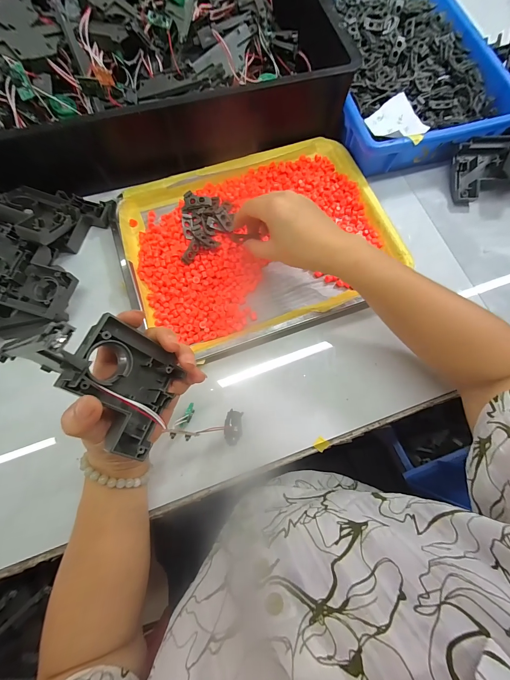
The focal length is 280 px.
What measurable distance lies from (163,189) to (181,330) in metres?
0.20

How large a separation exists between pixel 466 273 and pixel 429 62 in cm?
34.4

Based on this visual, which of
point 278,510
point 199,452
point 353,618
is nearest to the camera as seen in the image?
point 353,618

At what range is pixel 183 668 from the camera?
0.582ft

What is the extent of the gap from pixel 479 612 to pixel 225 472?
0.714ft

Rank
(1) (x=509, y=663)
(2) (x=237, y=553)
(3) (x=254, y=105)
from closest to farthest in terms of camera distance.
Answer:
(1) (x=509, y=663)
(2) (x=237, y=553)
(3) (x=254, y=105)

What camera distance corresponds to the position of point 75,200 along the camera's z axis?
0.38 meters

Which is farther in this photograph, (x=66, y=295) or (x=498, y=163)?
(x=498, y=163)

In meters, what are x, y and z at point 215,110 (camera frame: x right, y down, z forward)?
(-0.050, -0.290, 0.351)

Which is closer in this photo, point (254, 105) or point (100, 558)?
point (100, 558)

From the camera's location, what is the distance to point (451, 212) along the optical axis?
0.41 metres

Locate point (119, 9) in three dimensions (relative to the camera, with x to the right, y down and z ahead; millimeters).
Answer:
(-174, -424, 358)

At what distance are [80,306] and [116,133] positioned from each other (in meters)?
0.22

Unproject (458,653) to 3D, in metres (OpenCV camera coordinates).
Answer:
(0.105, 0.162, 0.144)

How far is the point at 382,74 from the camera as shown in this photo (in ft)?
1.38

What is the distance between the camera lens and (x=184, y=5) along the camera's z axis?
0.37 metres

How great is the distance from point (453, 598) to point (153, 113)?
1.643 feet

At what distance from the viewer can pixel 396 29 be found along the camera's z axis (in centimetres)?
43.8

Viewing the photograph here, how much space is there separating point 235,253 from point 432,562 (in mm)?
342

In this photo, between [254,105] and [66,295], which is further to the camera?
[254,105]

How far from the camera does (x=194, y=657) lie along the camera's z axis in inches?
7.12

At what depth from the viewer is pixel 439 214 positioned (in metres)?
0.41

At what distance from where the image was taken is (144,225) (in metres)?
0.39
